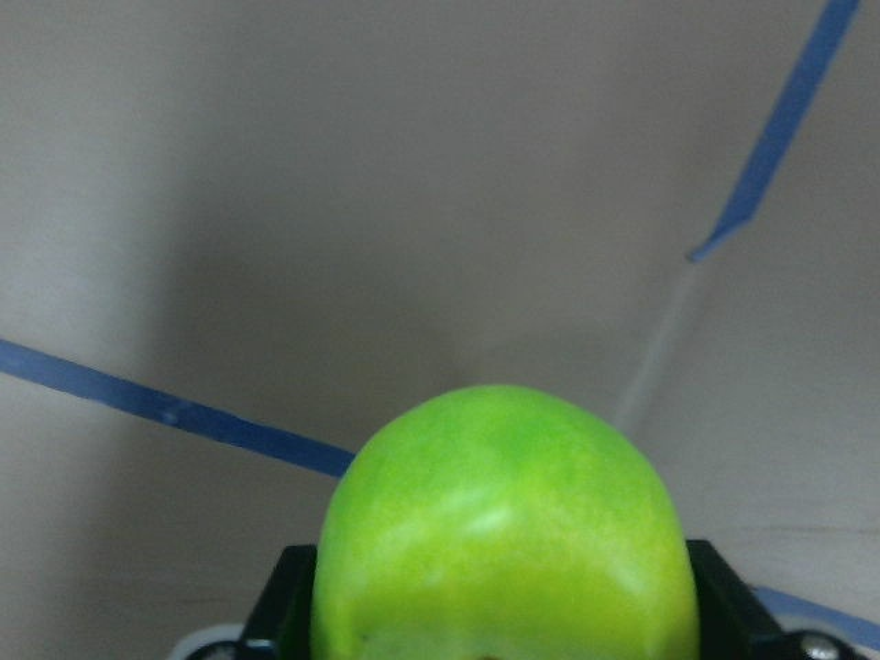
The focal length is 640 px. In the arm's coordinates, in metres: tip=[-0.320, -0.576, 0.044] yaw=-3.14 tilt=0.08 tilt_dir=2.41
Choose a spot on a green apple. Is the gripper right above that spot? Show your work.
Green apple: at (499, 528)
Where the gripper would land: (493, 561)
Error right in the picture ≈ -0.002 m
Error up in the picture ≈ 0.022 m
Picture right, in the arm's axes = (cos(yaw), sin(yaw)) = (cos(-3.14), sin(-3.14)) = (-1.000, -0.002)
Picture up, in the arm's axes = (-sin(yaw), cos(yaw)) = (0.002, -1.000)
Move = error right × picture right + error up × picture up = -0.002 × (-1.000, -0.002) + 0.022 × (0.002, -1.000) = (0.002, -0.022) m
Goal = tip + move = (-0.320, -0.576) + (0.002, -0.022) = (-0.318, -0.598) m
Length of the move = √(0.002² + (-0.022)²) = 0.022 m
Lined up (within 0.02 m)? 0.022 ≥ 0.02, so no
